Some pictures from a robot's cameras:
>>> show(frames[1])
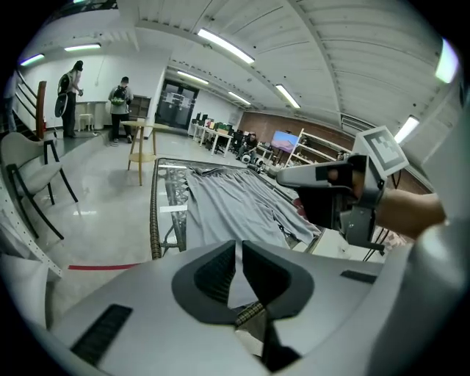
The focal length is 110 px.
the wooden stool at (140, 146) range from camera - 3.3 feet
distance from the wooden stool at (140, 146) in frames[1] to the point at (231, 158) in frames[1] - 10.3 feet
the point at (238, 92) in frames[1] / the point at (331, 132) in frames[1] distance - 13.7 feet
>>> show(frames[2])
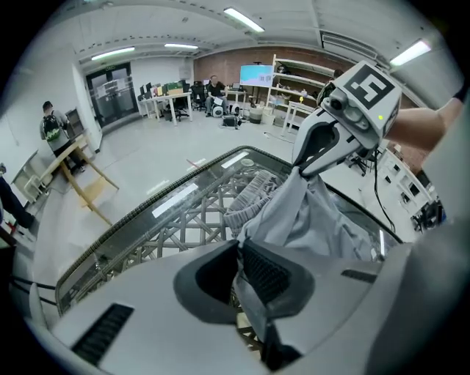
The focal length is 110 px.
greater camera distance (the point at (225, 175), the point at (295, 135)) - The point at (295, 135)
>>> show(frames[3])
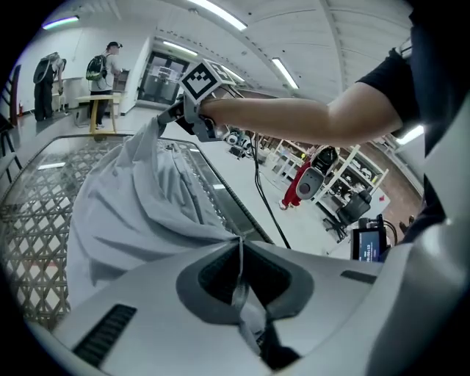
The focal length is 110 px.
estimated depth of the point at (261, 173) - 8.6 feet
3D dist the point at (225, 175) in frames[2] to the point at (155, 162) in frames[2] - 5.3 feet
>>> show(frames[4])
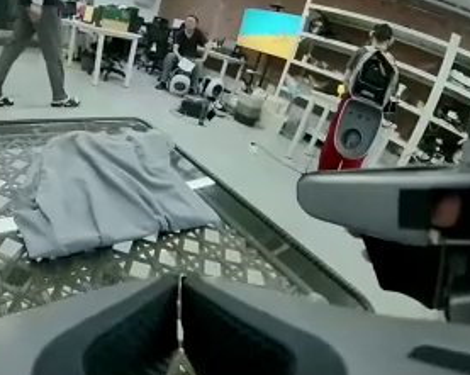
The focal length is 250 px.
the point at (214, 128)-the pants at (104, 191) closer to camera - The pants at (104, 191)
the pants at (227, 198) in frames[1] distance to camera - 1.2 feet
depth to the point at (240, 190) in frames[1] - 1.5 feet
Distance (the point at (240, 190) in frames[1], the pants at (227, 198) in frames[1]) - 0.3 feet
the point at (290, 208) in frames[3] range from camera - 6.3 feet
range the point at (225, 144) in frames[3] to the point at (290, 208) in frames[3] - 8.5 feet
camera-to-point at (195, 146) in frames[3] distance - 1.5 feet
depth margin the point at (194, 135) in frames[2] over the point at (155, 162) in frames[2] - 2.2 feet
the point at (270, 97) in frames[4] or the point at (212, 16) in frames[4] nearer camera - The point at (270, 97) in frames[4]
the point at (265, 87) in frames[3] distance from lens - 12.7 feet
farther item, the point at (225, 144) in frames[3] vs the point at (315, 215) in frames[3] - The point at (225, 144) in frames[3]
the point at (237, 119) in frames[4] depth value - 11.2 feet
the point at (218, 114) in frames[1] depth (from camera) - 17.1 feet
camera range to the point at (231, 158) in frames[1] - 12.9 feet
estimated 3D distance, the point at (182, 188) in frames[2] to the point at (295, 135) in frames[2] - 9.5 feet
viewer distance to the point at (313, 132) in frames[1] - 11.6 feet
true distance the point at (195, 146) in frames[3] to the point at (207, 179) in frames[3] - 0.8 feet
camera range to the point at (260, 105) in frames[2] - 8.5 feet
